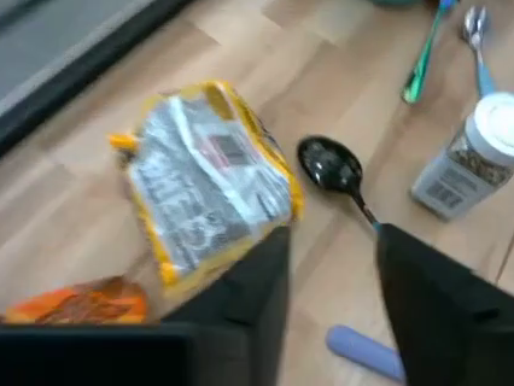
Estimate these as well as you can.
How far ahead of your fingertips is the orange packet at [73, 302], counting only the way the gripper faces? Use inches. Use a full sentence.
Looking down the gripper's axis, the fingertips are behind the orange packet at [73, 302] by 3.0 in.
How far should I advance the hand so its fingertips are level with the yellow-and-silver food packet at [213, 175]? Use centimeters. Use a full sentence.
Depth-wise, along the approach, the yellow-and-silver food packet at [213, 175] lies in front of the fingers by 15.5 cm.
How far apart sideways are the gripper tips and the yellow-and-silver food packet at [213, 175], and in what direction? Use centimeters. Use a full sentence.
With respect to the gripper tips, the lateral displacement of the yellow-and-silver food packet at [213, 175] is 7.0 cm left.
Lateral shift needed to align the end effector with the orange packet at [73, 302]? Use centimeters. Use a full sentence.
The left/right gap between the gripper fingers and the orange packet at [73, 302] measures 13.3 cm left.
